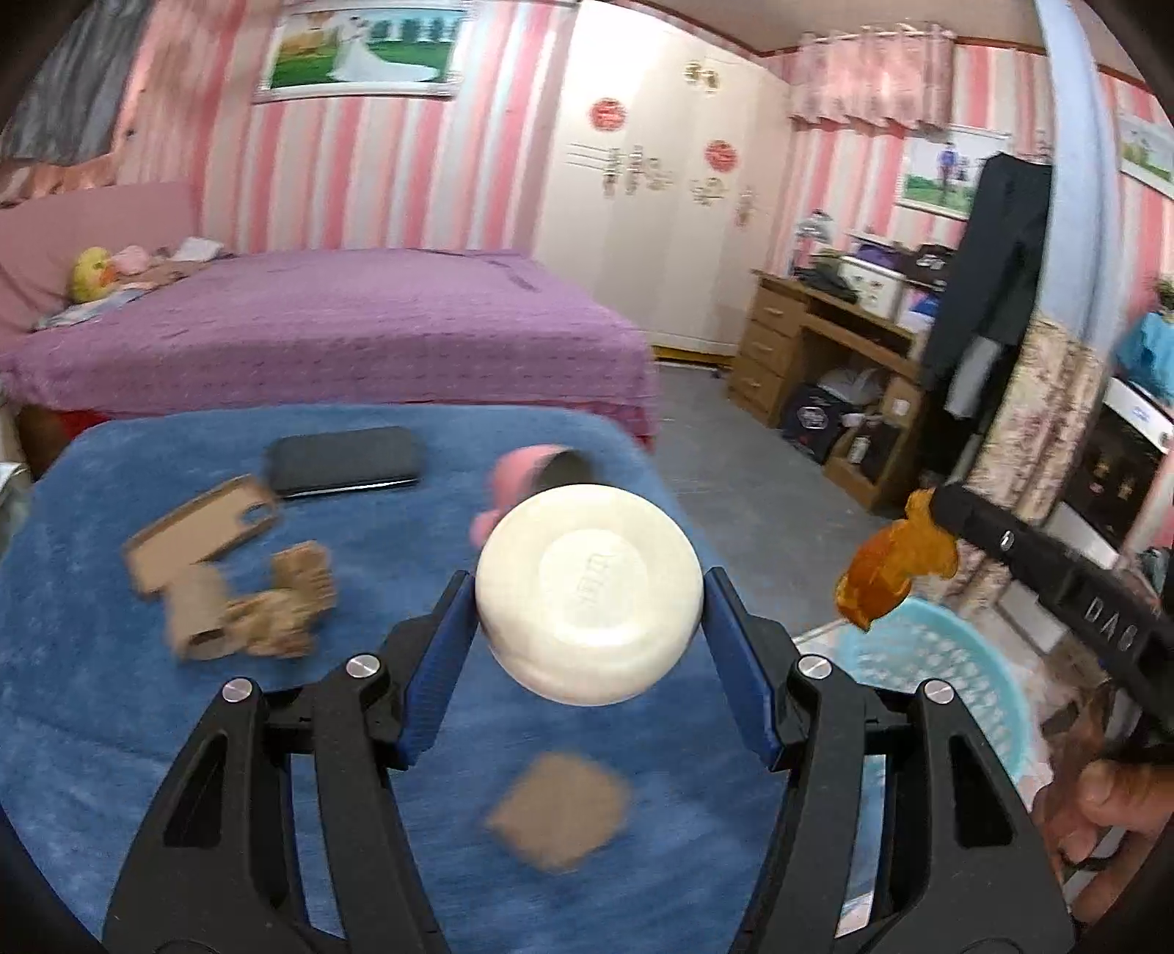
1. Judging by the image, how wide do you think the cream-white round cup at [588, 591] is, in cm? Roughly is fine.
5 cm
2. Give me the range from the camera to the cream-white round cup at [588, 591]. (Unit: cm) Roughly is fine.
10 cm
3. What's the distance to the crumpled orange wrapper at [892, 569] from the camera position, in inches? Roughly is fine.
6 in
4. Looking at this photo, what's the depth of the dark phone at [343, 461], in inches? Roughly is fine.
15 in
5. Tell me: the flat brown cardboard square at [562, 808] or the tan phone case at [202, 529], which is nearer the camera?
the flat brown cardboard square
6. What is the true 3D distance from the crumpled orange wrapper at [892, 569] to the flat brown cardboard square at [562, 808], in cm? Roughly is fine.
19 cm
